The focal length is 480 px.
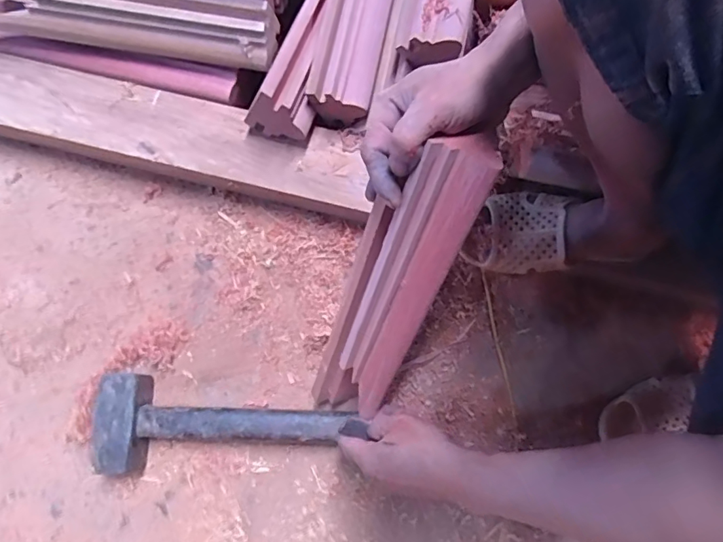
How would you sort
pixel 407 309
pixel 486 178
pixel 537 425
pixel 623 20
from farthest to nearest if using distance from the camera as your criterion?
pixel 537 425
pixel 407 309
pixel 486 178
pixel 623 20

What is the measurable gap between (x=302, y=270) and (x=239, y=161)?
0.537 feet

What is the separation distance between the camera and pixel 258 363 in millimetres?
649

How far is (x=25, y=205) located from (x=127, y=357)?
0.27m

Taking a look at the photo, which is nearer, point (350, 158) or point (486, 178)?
point (486, 178)

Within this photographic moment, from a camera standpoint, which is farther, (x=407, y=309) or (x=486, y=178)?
(x=407, y=309)

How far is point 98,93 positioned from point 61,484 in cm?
50.5

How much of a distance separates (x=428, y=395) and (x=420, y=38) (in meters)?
0.43

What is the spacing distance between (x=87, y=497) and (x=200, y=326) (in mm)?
245

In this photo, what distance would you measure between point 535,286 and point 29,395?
68.4 cm

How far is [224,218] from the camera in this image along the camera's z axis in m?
0.68

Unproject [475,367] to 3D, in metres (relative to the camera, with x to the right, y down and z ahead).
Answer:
(0.152, 0.128, 0.623)

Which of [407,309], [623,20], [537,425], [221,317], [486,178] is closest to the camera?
[623,20]

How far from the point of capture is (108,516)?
2.046 ft

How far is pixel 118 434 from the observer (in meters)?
0.60

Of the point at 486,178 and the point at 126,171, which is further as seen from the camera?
the point at 126,171

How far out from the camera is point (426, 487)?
423 mm

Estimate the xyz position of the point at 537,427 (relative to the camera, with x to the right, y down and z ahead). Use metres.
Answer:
(0.228, 0.202, 0.602)

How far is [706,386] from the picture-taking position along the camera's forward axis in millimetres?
393

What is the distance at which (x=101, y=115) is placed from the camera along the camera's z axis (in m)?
0.66

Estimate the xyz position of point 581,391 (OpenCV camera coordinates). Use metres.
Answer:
(0.289, 0.158, 0.608)

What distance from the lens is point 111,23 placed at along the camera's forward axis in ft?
2.03

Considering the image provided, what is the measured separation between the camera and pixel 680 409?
563 mm
